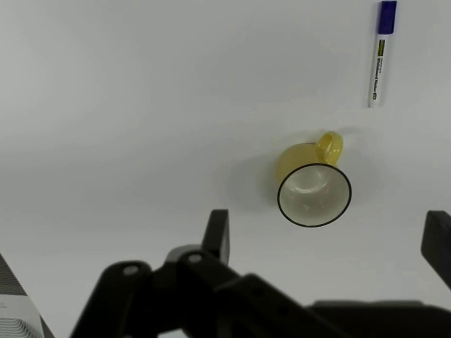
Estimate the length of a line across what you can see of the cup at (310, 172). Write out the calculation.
Actual size ≈ 11.8 cm
Opposite edges: (305, 143), (320, 226)
Apparent size = √((320 − 305)² + (226 − 143)²) = 84 px
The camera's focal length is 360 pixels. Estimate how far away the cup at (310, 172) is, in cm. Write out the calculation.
Distance = focal length × actual size / apparent size = 360 × 11.8 / 84 = 50.6 cm
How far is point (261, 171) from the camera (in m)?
0.55
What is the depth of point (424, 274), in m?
0.65
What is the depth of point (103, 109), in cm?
49.6
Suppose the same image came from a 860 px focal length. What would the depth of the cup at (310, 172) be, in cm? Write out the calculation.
Distance = focal length × actual size / apparent size = 860 × 11.8 / 84 = 120.8 cm
